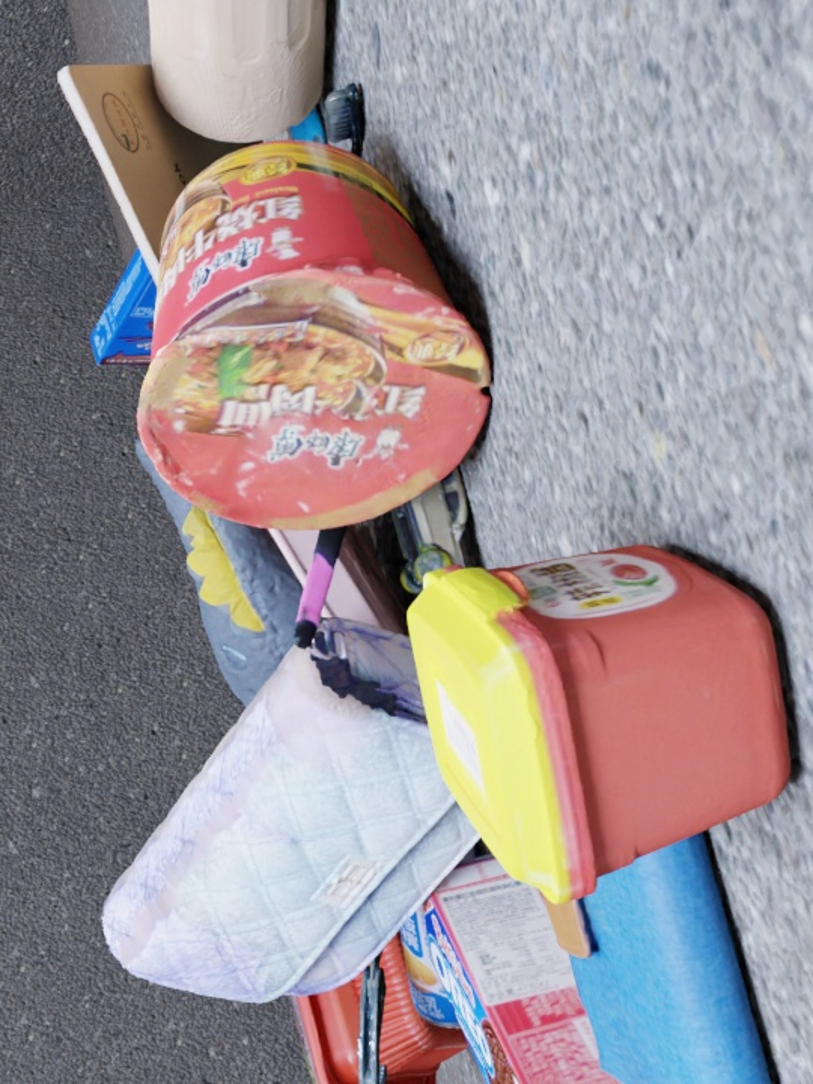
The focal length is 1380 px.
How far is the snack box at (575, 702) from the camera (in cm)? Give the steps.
Opposite edges: (427, 724), (787, 724)
True size ≈ 9.8 cm
Size in pixels = 787 - 427 = 360 px
Distance from the camera = focal length · true size / size in pixels = 1380 · 9.8 / 360 = 37.6 cm
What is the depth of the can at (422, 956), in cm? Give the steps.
Opposite edges: (413, 912), (444, 1027)
True size ≈ 7.2 cm
Size in pixels = √((444 - 413)² + (1027 - 912)²) = 119 px
Distance from the camera = focal length · true size / size in pixels = 1380 · 7.2 / 119 = 83.5 cm
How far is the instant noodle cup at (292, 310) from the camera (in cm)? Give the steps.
Opposite edges: (312, 142), (312, 529)
True size ≈ 15.9 cm
Size in pixels = 529 - 142 = 387 px
Distance from the camera = focal length · true size / size in pixels = 1380 · 15.9 / 387 = 56.7 cm
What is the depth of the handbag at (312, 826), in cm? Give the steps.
Opposite edges: (403, 717), (198, 994)
True size ≈ 16.1 cm
Size in pixels = √((403 - 198)² + (994 - 717)²) = 345 px
Distance from the camera = focal length · true size / size in pixels = 1380 · 16.1 / 345 = 64.4 cm
